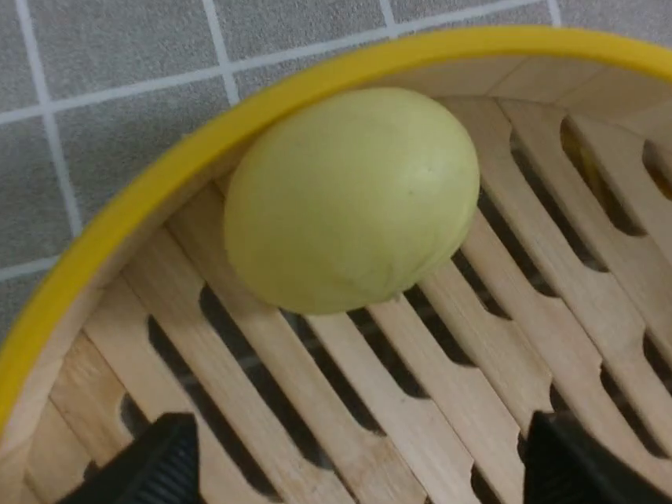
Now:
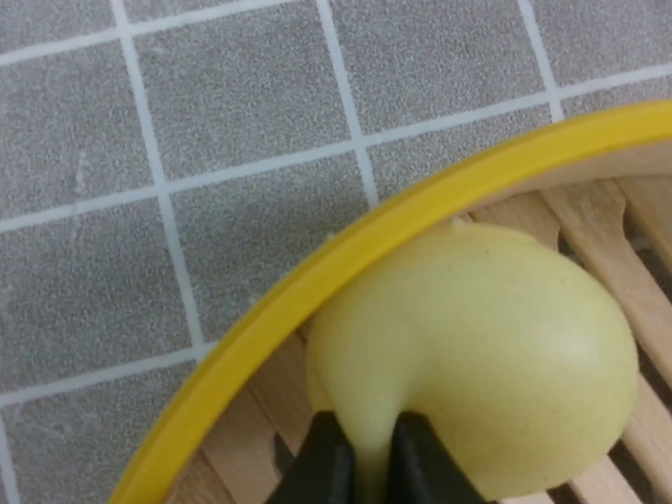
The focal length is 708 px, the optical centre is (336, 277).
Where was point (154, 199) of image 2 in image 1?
[39, 118]
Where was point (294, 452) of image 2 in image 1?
[166, 332]
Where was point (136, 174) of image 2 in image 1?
[23, 95]
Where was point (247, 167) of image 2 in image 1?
[124, 90]
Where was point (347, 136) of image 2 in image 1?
[215, 63]
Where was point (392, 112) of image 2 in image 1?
[254, 43]
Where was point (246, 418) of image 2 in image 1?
[122, 298]
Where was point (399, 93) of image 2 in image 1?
[260, 27]
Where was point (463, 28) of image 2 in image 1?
out of view
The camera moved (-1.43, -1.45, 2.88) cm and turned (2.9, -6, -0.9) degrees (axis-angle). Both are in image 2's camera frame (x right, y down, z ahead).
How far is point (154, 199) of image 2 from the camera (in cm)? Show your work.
Same point in image 1: (39, 118)
Lens distortion: small
Corrected for the turn = (39, 118) rotated by (-2.9, 6, 0.9) degrees = (127, 157)
Disparity in y = 157 - 199 = -42 px
Pixels from centre = 157 - 277 = -120 px
Depth = (focal length * move down - pixels from centre * move ahead) / disparity = (708 * (-1.45) - (-120) * 2.88) / (-42) = (-1026.6 - (-345.6)) / (-42) = -681 / (-42) = 16.2 cm
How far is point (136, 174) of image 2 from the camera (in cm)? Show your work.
Same point in image 1: (23, 95)
Lens distortion: small
Corrected for the turn = (23, 95) rotated by (-2.9, 6, 0.9) degrees = (113, 135)
Disparity in y = 135 - 174 = -39 px
Pixels from centre = 135 - 277 = -142 px
Depth = (focal length * move down - pixels from centre * move ahead) / disparity = (708 * (-1.45) - (-142) * 2.88) / (-39) = (-1026.6 - (-408.96)) / (-39) = -617.64 / (-39) = 15.8 cm
